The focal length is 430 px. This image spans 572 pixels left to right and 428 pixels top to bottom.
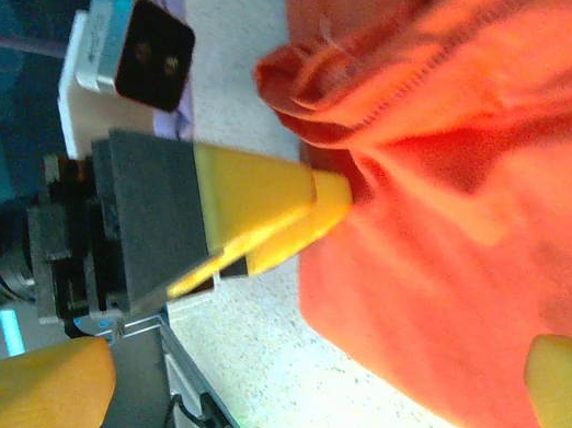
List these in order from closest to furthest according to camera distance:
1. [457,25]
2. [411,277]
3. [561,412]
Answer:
1. [561,412]
2. [457,25]
3. [411,277]

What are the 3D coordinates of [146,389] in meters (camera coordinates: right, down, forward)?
(-0.241, 0.303, 0.764)

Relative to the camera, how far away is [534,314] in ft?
0.458

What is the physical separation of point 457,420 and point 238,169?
0.449ft

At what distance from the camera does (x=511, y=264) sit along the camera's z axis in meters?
0.145

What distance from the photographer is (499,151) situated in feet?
0.448

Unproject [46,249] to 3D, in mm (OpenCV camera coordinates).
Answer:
(-82, 12, 151)

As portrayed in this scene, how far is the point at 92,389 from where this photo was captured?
0.091 meters

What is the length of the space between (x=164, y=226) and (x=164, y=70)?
9.3cm

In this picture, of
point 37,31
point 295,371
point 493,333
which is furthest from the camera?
point 37,31

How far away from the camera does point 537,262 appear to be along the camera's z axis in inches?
5.42

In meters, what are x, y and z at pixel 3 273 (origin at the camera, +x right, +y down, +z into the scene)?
(-0.125, 0.026, 0.197)

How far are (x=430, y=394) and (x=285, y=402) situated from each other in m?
0.204

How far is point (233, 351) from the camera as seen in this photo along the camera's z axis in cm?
45.2

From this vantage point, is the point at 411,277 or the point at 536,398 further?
the point at 411,277

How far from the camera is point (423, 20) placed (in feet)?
0.424

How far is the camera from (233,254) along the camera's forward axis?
0.144 m

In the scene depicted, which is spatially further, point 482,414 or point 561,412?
point 482,414

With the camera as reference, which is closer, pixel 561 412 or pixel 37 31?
pixel 561 412

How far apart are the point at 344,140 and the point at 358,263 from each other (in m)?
0.072

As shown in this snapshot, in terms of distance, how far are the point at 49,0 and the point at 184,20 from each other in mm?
302

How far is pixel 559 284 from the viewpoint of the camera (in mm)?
132

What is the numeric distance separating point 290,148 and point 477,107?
15.2cm
